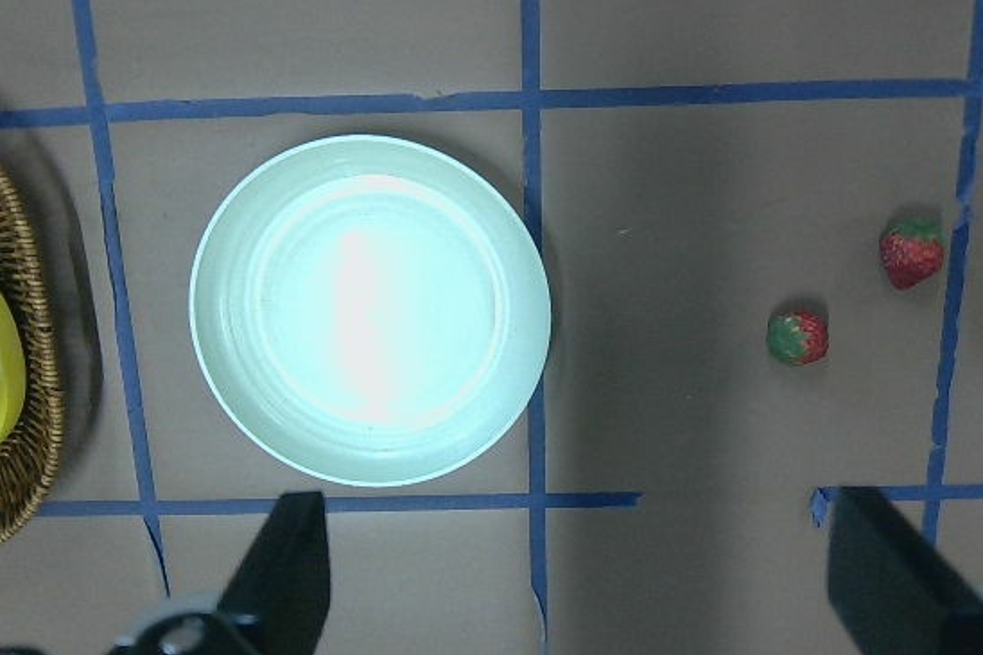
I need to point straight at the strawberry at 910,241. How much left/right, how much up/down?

right by 189 millimeters, then up by 15 millimeters

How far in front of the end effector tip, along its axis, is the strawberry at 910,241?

297 millimeters

